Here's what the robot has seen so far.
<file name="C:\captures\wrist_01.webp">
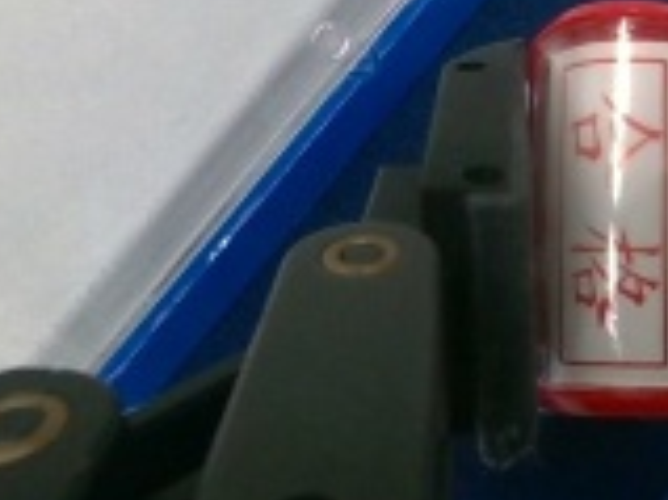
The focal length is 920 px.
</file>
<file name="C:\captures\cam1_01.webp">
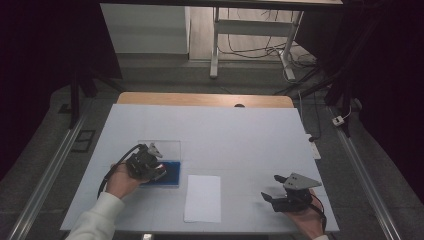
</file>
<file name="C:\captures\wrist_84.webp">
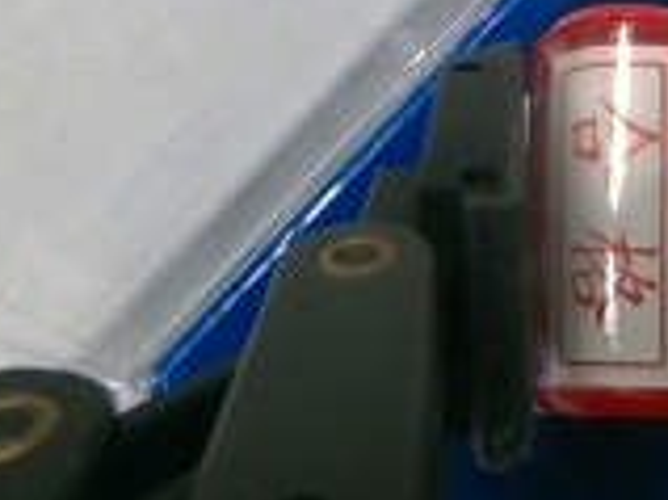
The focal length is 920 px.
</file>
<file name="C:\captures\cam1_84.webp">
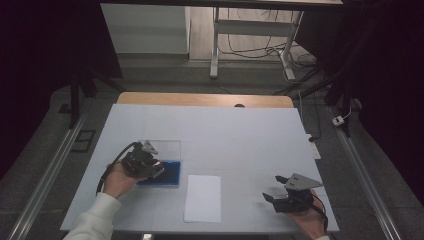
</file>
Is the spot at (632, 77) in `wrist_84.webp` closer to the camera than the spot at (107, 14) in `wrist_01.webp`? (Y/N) Y
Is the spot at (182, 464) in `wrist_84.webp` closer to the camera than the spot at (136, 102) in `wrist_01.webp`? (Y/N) Y
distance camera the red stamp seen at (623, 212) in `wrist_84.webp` roughly 98 mm
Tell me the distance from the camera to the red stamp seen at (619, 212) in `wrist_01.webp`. roughly 97 mm
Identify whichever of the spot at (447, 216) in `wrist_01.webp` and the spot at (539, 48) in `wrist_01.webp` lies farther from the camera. the spot at (539, 48) in `wrist_01.webp`
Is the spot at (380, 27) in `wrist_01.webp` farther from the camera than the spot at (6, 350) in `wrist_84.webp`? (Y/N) N
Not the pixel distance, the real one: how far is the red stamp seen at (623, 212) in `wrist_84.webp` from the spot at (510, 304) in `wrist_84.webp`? roughly 22 mm
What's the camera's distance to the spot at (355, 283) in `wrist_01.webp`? roughly 79 mm
